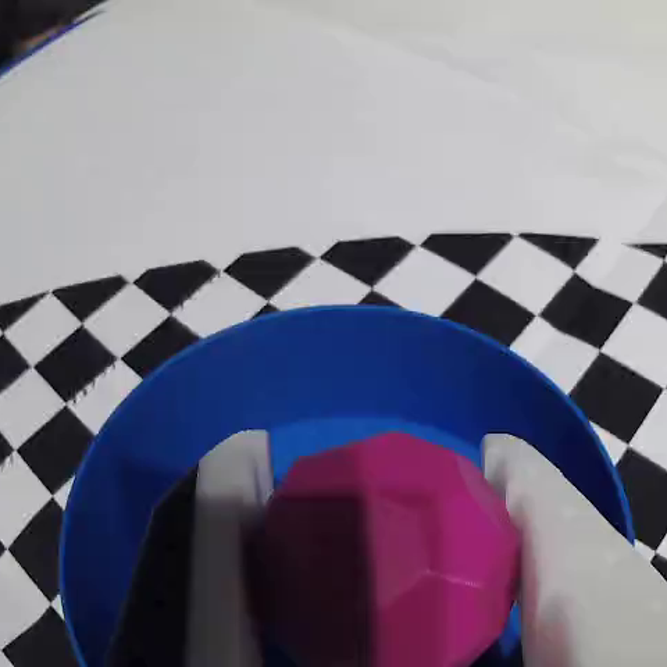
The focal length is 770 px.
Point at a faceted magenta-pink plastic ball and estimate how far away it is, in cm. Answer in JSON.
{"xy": [386, 555], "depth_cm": 7.9}
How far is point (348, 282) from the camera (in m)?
0.211
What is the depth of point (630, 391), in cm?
18.6
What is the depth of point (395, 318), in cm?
15.2
